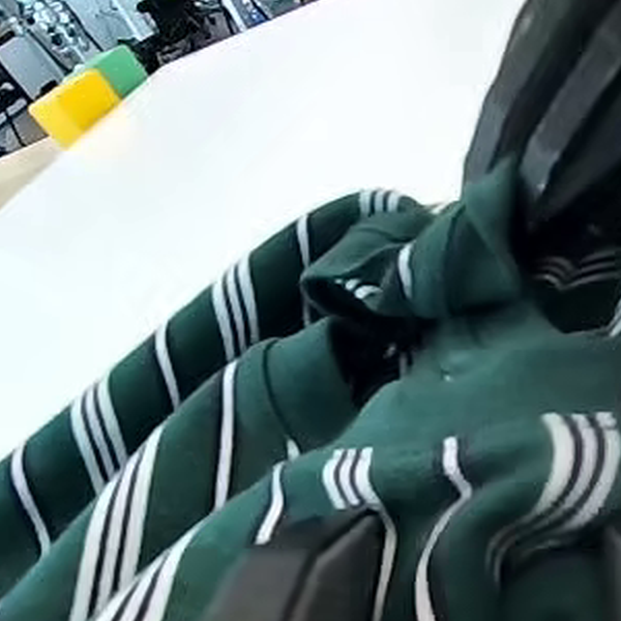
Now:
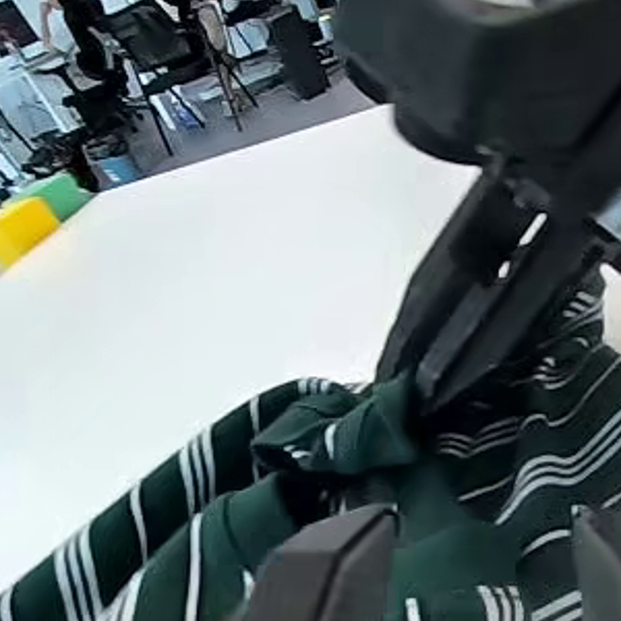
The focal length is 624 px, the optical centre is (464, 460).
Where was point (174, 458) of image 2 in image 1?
[206, 293]
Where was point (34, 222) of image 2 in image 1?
[92, 97]
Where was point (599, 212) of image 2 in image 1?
out of view
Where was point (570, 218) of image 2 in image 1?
out of view
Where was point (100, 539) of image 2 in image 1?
[121, 388]
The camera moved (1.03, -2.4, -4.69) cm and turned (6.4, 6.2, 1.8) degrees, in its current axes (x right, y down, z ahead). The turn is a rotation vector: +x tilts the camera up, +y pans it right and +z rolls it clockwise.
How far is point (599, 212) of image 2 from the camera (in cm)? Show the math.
In image 1: out of view, so can't triangulate
Depth by eye ≈ 14.1 cm
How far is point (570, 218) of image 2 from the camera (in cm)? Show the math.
In image 1: out of view, so can't triangulate
Depth by eye ≈ 14.3 cm
